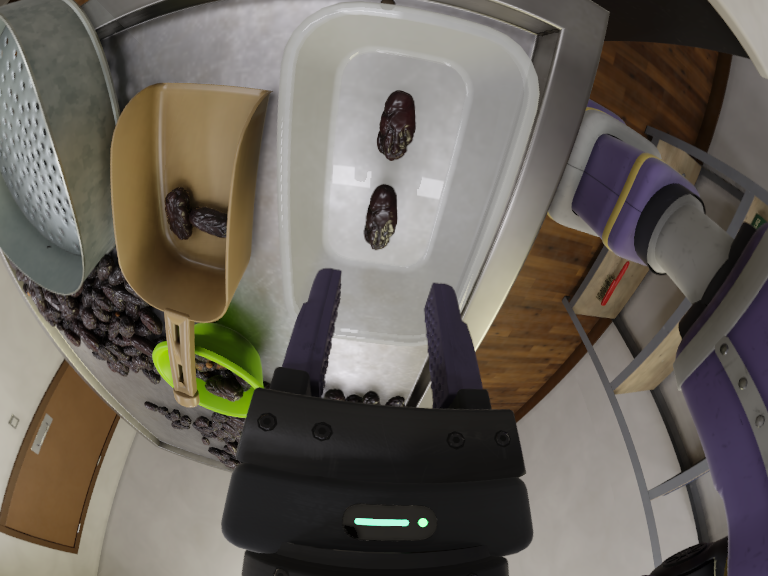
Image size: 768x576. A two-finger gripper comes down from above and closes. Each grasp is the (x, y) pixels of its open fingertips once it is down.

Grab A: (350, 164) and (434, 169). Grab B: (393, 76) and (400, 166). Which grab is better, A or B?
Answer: B

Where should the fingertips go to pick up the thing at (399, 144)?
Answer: [[361, 117], [432, 130]]

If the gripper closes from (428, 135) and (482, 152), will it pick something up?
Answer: No

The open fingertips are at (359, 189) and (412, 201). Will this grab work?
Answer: Yes

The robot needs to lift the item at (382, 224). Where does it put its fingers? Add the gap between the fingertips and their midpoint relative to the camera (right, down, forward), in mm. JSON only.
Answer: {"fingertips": [[351, 205], [413, 218]], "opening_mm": 42, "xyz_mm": [-1, -50, 188]}

